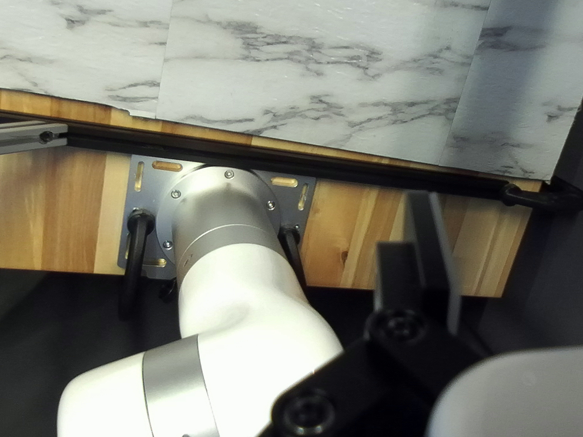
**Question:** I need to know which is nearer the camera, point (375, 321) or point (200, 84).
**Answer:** Point (375, 321) is nearer the lens.

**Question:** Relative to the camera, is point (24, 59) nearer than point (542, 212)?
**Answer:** Yes.

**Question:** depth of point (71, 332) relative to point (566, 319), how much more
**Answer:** 160 mm, approximately.

